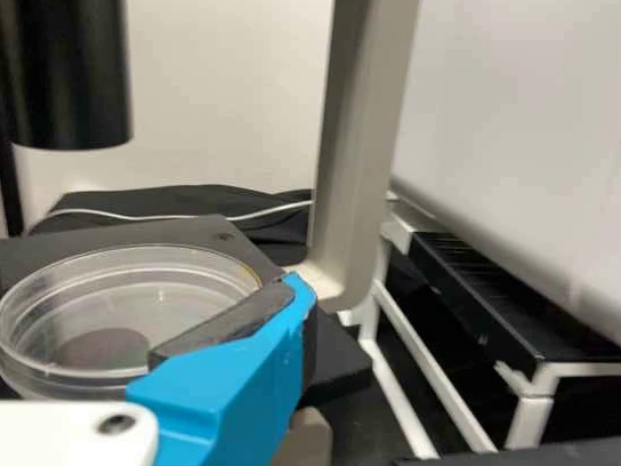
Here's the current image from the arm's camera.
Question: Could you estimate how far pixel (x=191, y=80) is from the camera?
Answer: Maybe 83.0 cm.

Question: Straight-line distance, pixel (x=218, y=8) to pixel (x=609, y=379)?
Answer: Just about 73.8 cm.

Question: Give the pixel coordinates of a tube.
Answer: (x=63, y=70)

